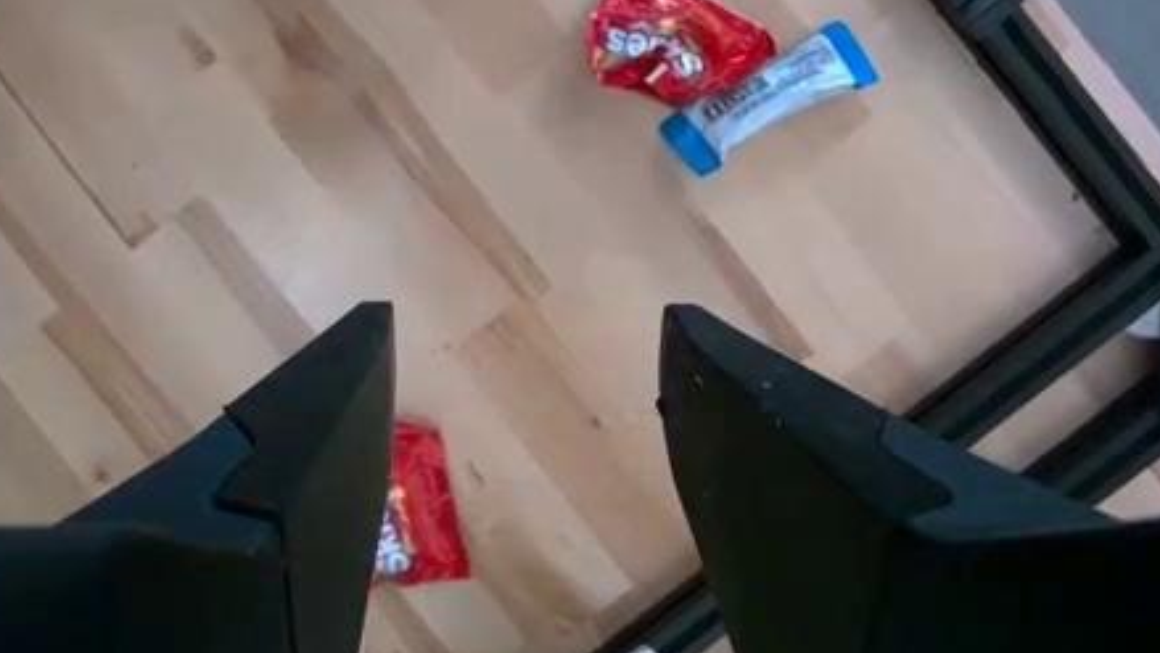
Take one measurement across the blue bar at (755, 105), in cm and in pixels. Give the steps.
Actual size ~ 9.4 cm
Opposite edges: (673, 152), (860, 47)
Size in pixels = sqrt((860 - 673)**2 + (152 - 47)**2) = 214 px
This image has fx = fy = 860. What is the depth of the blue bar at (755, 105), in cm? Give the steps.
Distance = focal length * actual size / size in pixels = 860 * 9.4 / 214 = 37.8 cm
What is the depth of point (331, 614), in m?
0.072
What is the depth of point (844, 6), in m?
0.387
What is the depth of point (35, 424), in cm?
40.3
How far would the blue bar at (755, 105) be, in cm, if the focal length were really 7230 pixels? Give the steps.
Distance = focal length * actual size / size in pixels = 7230 * 9.4 / 214 = 317.6 cm
